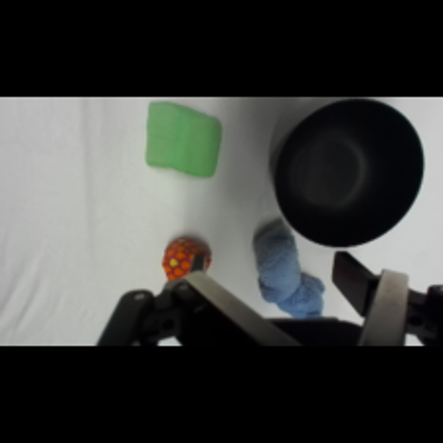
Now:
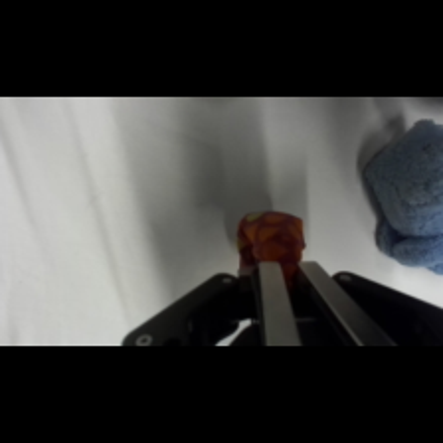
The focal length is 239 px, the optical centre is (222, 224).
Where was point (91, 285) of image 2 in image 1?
[90, 265]
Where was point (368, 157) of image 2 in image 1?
[258, 233]
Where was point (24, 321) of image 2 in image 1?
[47, 275]
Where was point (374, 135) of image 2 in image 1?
[263, 223]
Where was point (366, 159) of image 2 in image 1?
[257, 234]
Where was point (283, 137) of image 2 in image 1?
[212, 212]
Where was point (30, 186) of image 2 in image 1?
[71, 205]
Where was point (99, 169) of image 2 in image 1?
[110, 205]
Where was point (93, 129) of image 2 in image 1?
[111, 185]
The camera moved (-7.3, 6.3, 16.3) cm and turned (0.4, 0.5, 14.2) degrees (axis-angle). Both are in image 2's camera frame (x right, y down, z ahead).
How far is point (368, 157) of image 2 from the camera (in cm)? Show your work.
Match in image 1: (258, 233)
Lens distortion: small
Corrected for the turn = (258, 233) rotated by (-0.4, -0.5, -14.2) degrees = (257, 226)
Shift in x = 257 - 368 = -111 px
Pixels from centre = 257 - 222 = 35 px
Depth = (focal length × move right - pixels from centre × move ahead) / shift = (239 × (-7.3) - 35 × 16.3) / (-111) = (-1744.7 - 570.5) / (-111) = -2315.2 / (-111) = 20.9 cm
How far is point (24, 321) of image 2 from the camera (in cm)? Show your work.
Match in image 1: (47, 275)
Lens distortion: small
Corrected for the turn = (47, 275) rotated by (-0.4, -0.5, -14.2) degrees = (62, 319)
Shift in x = 62 - 24 = 38 px
Pixels from centre = 62 - 222 = -160 px
Depth = (focal length × move right - pixels from centre × move ahead) / shift = (239 × (-7.3) - (-160) × 16.3) / 38 = (-1744.7 - (-2608)) / 38 = 863.3 / 38 = 22.7 cm
